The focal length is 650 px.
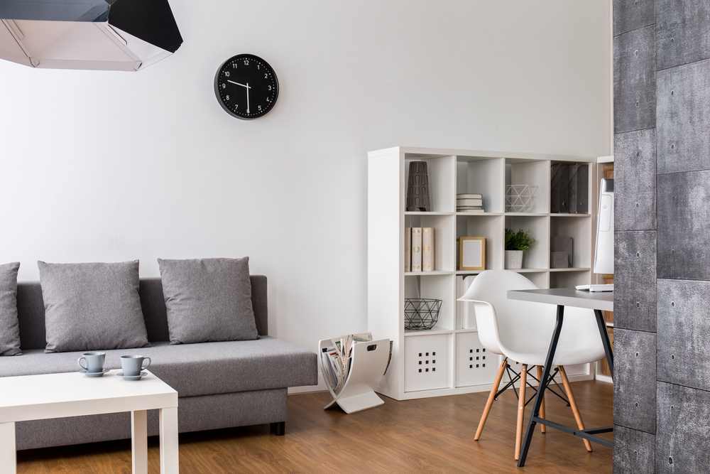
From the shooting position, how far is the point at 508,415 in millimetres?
3646

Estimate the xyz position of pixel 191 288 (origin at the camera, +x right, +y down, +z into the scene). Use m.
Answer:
(-0.89, 0.28, 3.54)

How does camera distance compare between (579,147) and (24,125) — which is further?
(579,147)

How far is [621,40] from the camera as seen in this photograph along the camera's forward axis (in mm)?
2268

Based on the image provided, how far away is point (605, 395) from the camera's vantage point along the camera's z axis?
4.17m

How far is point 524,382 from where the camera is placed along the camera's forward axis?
296 centimetres

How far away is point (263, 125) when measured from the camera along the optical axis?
4.06 metres

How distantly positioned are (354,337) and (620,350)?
2.02 metres

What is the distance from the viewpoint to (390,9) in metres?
4.41

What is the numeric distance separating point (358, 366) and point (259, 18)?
2207 mm

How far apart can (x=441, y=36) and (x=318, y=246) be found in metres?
1.75

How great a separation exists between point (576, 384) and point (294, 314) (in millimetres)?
2042

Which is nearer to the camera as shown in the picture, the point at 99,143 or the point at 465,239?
the point at 99,143

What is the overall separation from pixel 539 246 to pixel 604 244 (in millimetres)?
1788

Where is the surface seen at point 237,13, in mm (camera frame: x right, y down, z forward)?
(-721, -1372, 3977)

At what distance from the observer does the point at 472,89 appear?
470 centimetres

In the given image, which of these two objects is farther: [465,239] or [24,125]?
[465,239]

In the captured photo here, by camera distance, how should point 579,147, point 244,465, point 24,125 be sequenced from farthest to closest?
1. point 579,147
2. point 24,125
3. point 244,465

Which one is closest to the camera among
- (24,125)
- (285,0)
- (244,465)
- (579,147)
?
(244,465)

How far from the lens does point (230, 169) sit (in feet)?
13.0

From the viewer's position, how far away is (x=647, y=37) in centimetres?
217

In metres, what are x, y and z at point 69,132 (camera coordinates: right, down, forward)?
(-1.58, -0.58, 3.58)

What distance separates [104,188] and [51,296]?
2.30ft
